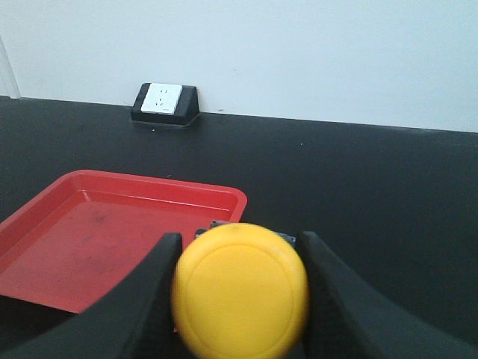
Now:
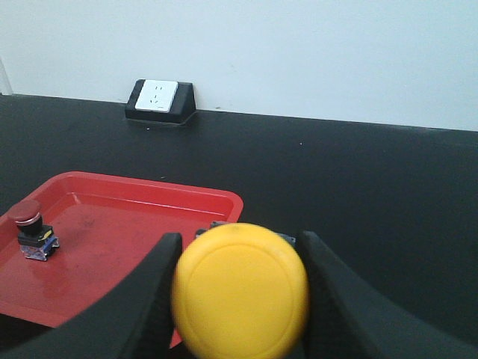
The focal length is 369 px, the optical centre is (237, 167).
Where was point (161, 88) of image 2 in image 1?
[166, 91]
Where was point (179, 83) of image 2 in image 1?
[184, 86]
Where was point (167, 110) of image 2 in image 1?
[172, 112]
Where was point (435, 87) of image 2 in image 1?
[430, 90]
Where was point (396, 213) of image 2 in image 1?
[393, 208]
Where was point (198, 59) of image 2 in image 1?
[202, 63]
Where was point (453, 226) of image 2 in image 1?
[447, 221]
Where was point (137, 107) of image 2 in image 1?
[142, 109]
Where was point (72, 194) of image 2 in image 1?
[83, 191]
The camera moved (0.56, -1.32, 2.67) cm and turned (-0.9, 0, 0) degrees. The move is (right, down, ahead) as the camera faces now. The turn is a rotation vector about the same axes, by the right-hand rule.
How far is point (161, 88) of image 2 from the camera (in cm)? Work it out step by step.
In image 1: (166, 91)
Lens distortion: small
Corrected for the turn = (166, 91) rotated by (0.9, 0, 0) degrees = (166, 85)
Parallax in x = 166 - 161 = 5 px, too small to triangulate
Depth by eye: about 88.8 cm
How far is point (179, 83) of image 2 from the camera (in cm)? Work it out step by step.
In image 1: (184, 86)
Lens distortion: small
Corrected for the turn = (184, 86) rotated by (0.9, 0, 0) degrees = (184, 80)
Parallax in x = 184 - 179 = 5 px, too small to triangulate
Depth by eye: about 89.2 cm
